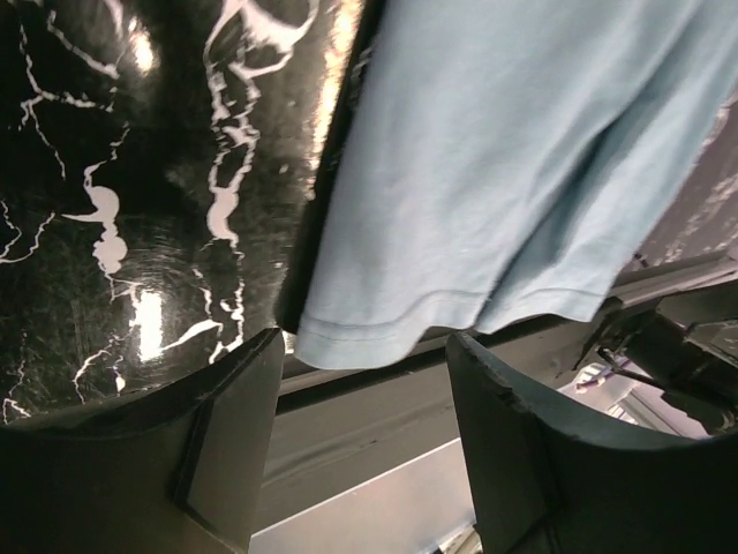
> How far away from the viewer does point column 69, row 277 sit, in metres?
The depth is 0.128 m.
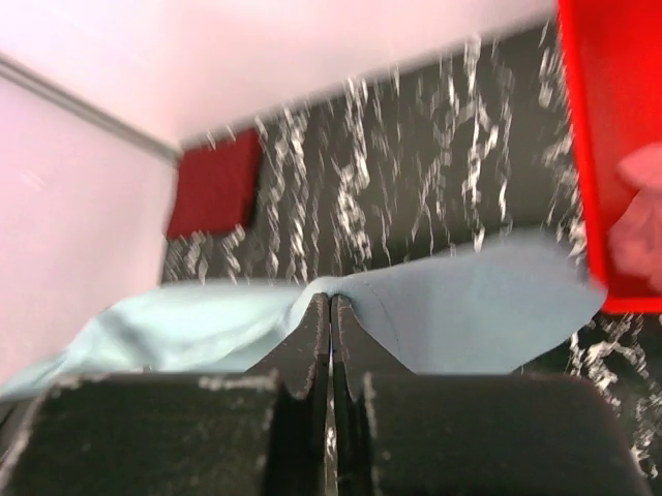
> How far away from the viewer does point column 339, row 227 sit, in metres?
The depth is 0.714 m.
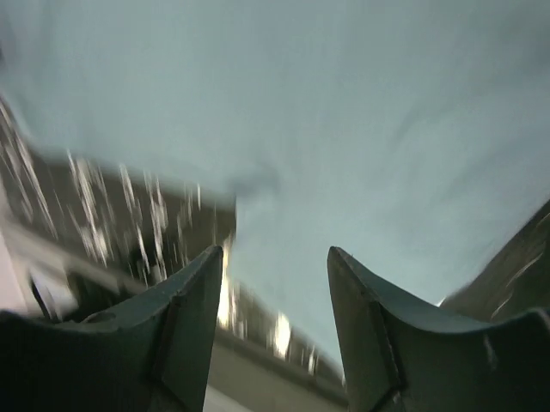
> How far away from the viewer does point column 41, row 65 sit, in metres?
The depth is 0.429 m.
